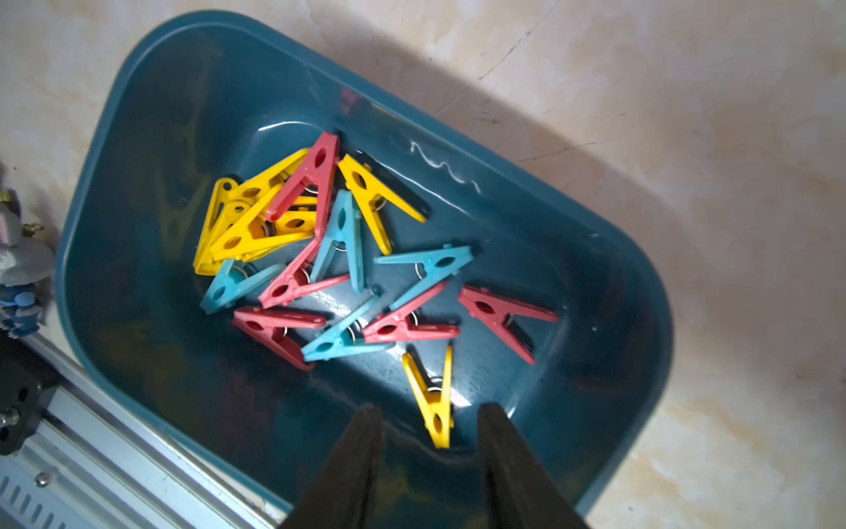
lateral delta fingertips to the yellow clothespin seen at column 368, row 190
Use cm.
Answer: 3.3 centimeters left.
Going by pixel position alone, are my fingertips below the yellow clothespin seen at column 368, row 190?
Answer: Yes.
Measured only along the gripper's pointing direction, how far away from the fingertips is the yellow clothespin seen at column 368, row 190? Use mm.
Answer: 104 millimeters.
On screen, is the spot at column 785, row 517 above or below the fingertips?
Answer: Below.
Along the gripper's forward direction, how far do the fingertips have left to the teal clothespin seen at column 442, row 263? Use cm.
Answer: 9.2 centimeters.
